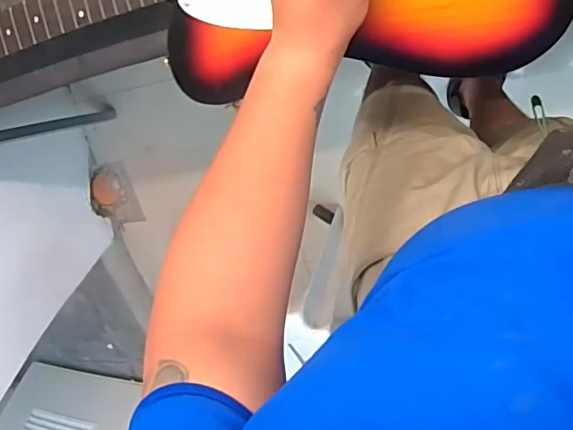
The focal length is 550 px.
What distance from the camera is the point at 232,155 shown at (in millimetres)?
403

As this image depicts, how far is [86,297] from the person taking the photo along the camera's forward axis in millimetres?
1737

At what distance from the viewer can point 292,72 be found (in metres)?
0.392

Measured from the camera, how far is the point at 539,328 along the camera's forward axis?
25.1 centimetres

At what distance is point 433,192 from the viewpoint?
1.847 ft

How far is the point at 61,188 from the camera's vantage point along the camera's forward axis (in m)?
1.574

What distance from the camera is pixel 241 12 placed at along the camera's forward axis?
1.552 ft

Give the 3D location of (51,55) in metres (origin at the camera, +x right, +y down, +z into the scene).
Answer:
(-0.293, -0.169, 0.593)

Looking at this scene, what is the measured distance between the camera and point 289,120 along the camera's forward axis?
395 mm

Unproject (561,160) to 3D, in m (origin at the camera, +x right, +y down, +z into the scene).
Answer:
(0.258, -0.049, 0.468)

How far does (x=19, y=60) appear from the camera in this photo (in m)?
0.606

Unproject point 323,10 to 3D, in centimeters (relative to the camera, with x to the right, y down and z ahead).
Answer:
(2.2, -14.5, 37.6)
